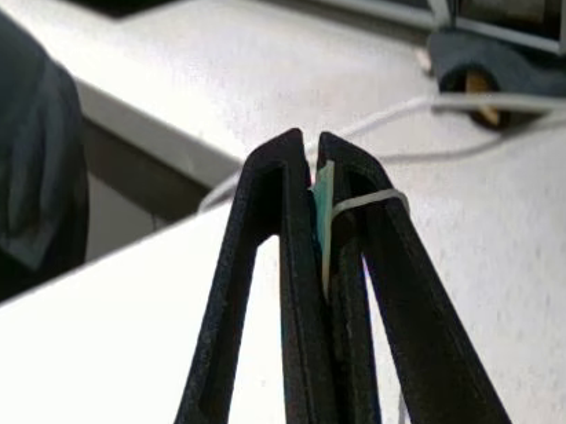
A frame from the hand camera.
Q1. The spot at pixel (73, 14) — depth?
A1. 92 centimetres.

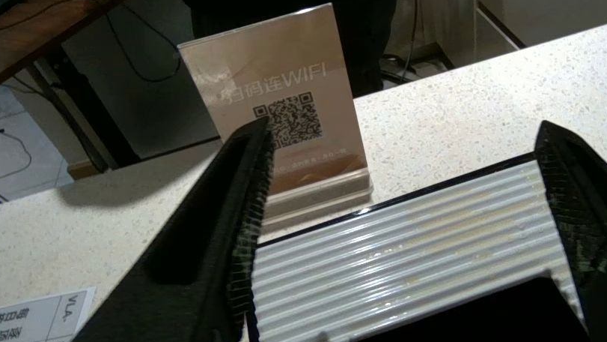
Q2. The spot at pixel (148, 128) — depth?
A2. 163 centimetres.

